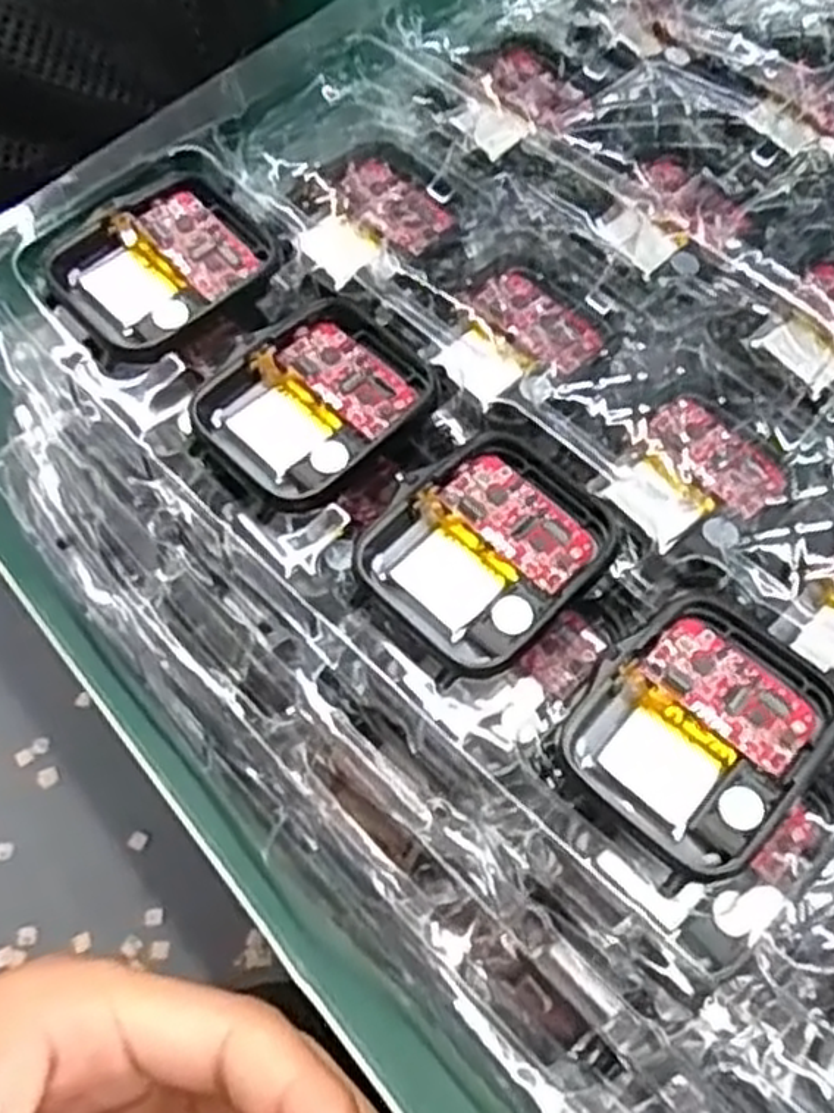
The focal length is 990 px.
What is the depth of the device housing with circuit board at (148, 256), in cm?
21.9
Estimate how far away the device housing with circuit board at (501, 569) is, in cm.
18.6
